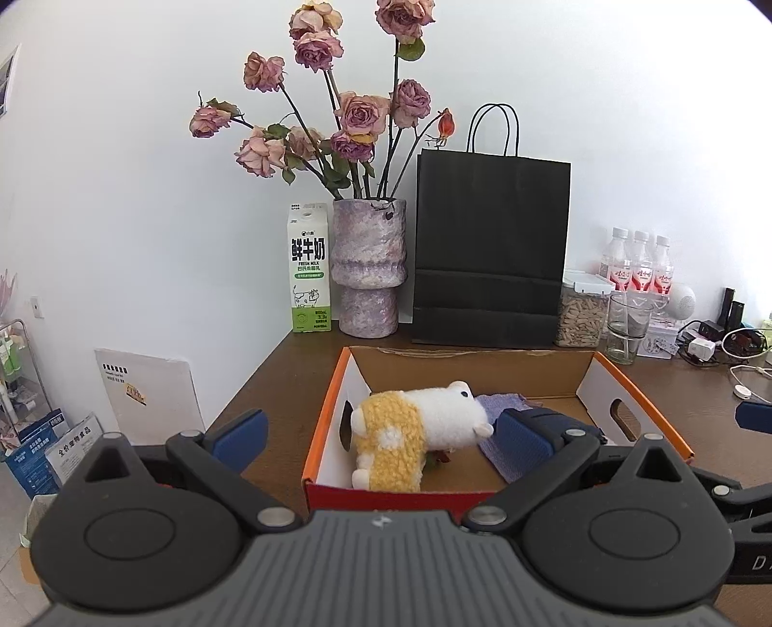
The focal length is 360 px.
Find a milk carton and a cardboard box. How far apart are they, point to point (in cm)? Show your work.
Milk carton: at (307, 227), depth: about 60.1 cm
Cardboard box: at (580, 384), depth: about 43.5 cm
Offset across the image: about 47.2 cm
Depth offset = 60.1 - 43.5 = 16.6 cm
Straight-line distance = sqrt(offset across the image^2 + depth offset^2) = sqrt(47.2^2 + 16.6^2) = 50.0 cm
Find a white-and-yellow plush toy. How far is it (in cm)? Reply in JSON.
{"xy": [395, 427], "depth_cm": 27.4}
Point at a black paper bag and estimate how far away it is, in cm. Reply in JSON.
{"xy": [491, 221], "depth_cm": 55.1}
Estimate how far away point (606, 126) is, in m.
0.542
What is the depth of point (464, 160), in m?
0.534
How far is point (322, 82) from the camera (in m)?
0.588
